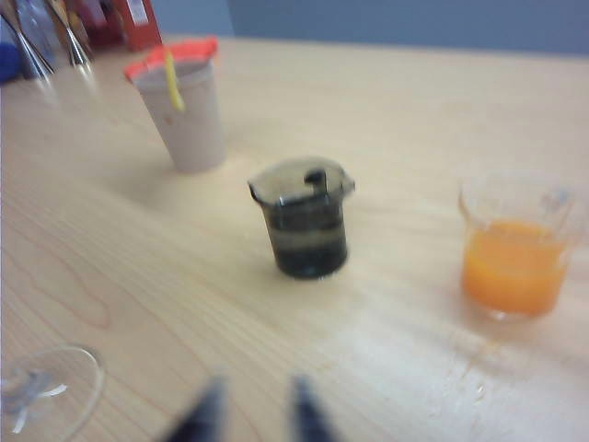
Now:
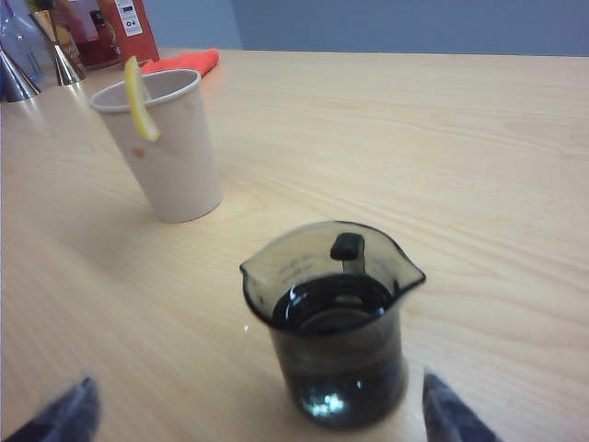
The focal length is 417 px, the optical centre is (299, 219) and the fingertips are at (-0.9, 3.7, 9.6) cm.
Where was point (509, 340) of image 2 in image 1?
[416, 234]
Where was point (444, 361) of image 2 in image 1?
[374, 247]
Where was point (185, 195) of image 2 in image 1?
[201, 153]
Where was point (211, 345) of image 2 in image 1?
[224, 244]
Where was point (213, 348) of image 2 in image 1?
[226, 245]
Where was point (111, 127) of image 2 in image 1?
[146, 100]
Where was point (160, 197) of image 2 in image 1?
[182, 154]
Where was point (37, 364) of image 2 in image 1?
[104, 258]
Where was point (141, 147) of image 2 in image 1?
[170, 117]
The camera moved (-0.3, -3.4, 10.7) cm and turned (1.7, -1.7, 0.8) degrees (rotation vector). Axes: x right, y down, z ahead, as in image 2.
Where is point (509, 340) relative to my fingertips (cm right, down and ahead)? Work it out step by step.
In image 1: (416, 234)
Lens distortion: small
Without the rotation = (416, 234) rotated by (-1.7, 1.7, -0.8) degrees = (430, 245)
Parallax in y = 245 - 340 = -95 px
Pixels from centre = 245 - 219 = 26 px
Depth = (focal length * move down - pixels from centre * move ahead) / parallax = (417 * (-3.4) - 26 * 10.7) / (-95) = (-1417.8 - 278.2) / (-95) = -1696 / (-95) = 17.9 cm
Right of the camera = (x - centre x) * depth / focal length = (509 - 299) * 17.9 / 417 = 9.0 cm
Down from the camera = (y - centre y) * depth / focal length = (340 - 219) * 17.9 / 417 = 5.2 cm
Offset = (right, down, depth) - fingertips = (9.0, 5.2, 17.9) - (-0.9, 3.7, 9.6) = (9.9, 1.5, 8.3) cm
Between the fingers? no
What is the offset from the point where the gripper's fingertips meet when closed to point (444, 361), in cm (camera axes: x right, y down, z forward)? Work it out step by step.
In image 1: (374, 247)
Lens distortion: small
Without the rotation = (374, 247) rotated by (-1.7, 1.7, -0.8) degrees = (388, 259)
Parallax in y = 259 - 361 = -102 px
Pixels from centre = 259 - 219 = 40 px
Depth = (focal length * move down - pixels from centre * move ahead) / parallax = (417 * (-3.4) - 40 * 10.7) / (-102) = (-1417.8 - 428) / (-102) = -1845.8 / (-102) = 18.1 cm
Right of the camera = (x - centre x) * depth / focal length = (444 - 299) * 18.1 / 417 = 6.3 cm
Down from the camera = (y - centre y) * depth / focal length = (361 - 219) * 18.1 / 417 = 6.2 cm
Offset = (right, down, depth) - fingertips = (6.3, 6.2, 18.1) - (-0.9, 3.7, 9.6) = (7.2, 2.5, 8.5) cm
Between the fingers? no
